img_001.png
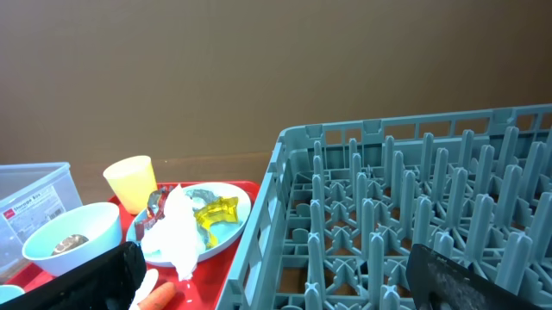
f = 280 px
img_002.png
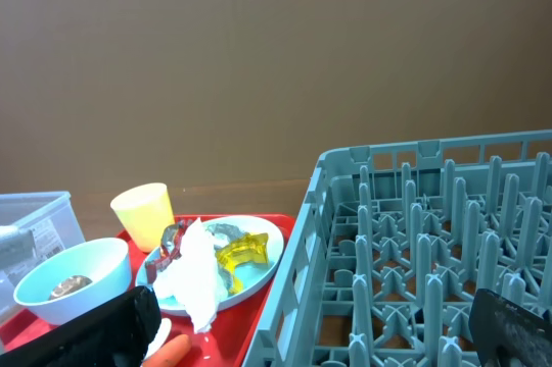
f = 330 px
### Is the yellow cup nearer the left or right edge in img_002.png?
Left

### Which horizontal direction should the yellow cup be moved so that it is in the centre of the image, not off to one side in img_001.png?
Right

